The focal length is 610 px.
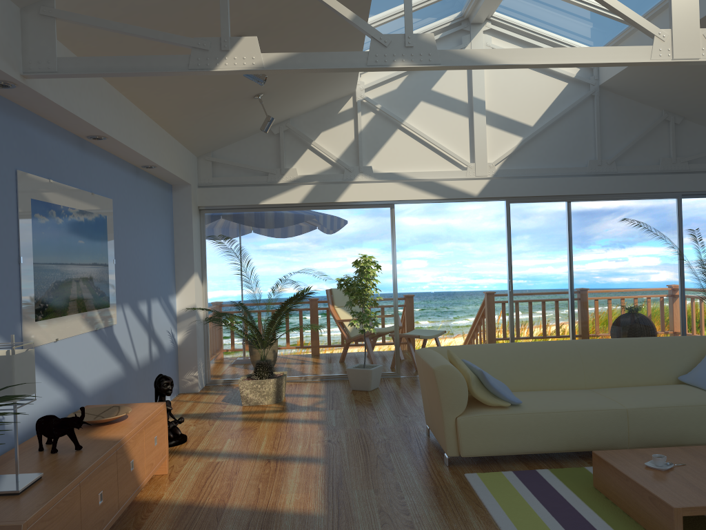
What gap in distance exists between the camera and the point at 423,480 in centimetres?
363

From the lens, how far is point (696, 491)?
2.78m

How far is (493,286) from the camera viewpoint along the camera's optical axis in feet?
44.2

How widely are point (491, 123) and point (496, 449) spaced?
4297 millimetres

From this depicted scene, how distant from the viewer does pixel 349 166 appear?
271 inches

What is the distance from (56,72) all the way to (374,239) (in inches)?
176

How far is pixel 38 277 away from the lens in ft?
11.0

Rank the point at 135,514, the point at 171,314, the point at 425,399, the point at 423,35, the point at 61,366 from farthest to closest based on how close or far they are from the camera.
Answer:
the point at 171,314
the point at 425,399
the point at 61,366
the point at 135,514
the point at 423,35

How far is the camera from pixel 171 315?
6.24 meters

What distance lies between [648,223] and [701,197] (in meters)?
0.73

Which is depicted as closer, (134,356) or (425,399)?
(425,399)

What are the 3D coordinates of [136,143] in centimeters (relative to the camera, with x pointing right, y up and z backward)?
(-163, 92, -461)

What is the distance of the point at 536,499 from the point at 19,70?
3.34 metres

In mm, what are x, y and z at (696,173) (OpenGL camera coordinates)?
(3999, 1065, -7128)

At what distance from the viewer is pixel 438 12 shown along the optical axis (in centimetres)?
647

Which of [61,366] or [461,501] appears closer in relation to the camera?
[461,501]

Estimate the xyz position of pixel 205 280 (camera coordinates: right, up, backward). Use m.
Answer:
(-1.66, -0.17, -6.88)

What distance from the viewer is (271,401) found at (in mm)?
5795

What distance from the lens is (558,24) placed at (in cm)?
664

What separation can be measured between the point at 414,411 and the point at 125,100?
340cm

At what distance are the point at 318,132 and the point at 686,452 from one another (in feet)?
16.1

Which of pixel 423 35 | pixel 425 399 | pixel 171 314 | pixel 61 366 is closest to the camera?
pixel 423 35

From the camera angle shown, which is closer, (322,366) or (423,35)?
(423,35)
